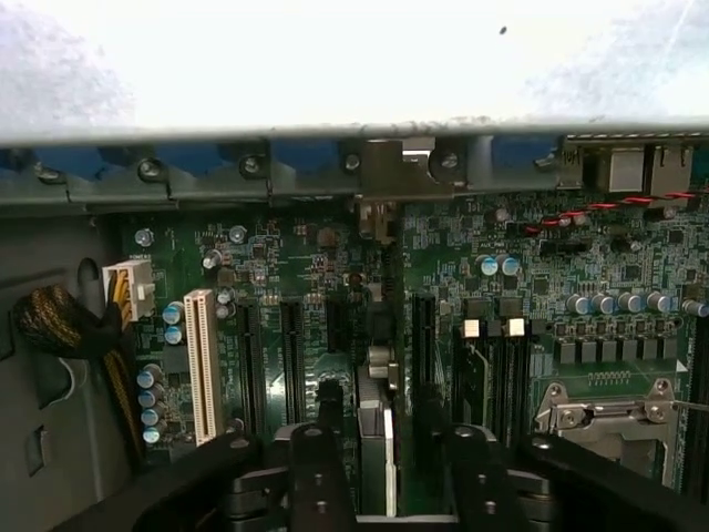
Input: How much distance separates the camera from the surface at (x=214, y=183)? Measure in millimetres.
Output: 89mm
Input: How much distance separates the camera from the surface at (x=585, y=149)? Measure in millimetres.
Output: 177mm
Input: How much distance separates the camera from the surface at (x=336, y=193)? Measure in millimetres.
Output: 93mm
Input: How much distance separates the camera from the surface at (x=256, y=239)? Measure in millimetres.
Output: 198mm
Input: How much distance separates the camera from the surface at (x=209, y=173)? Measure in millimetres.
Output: 87mm
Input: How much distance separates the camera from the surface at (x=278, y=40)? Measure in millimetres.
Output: 48mm
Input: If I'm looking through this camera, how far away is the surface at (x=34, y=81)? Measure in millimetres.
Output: 47mm
